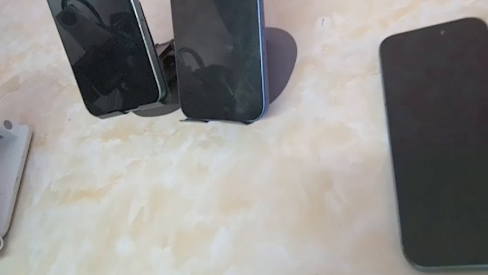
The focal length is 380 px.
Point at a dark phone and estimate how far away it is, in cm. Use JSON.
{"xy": [471, 206], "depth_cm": 19.7}
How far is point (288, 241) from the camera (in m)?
0.229
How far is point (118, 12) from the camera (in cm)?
27.6
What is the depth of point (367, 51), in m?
0.284
